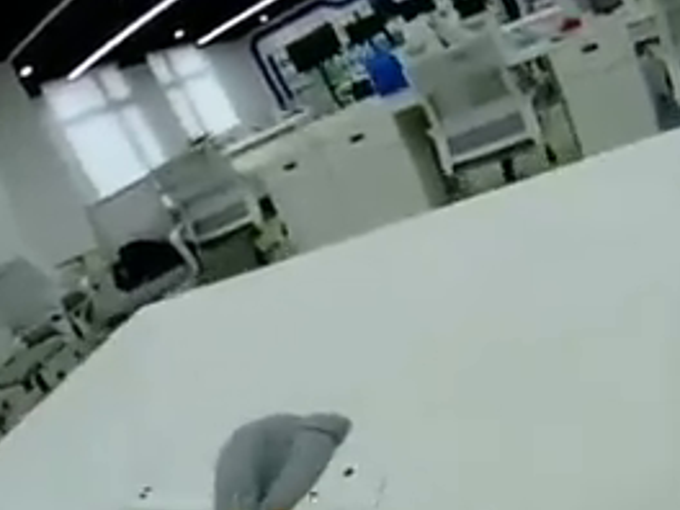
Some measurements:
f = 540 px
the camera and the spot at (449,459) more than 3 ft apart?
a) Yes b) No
b)

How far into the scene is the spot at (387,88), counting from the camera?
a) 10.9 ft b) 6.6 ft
a)

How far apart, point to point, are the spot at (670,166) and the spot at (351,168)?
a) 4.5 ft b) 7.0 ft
b)

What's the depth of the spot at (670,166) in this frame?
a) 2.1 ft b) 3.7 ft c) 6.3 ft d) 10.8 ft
a)

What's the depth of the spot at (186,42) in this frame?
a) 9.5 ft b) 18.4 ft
b)

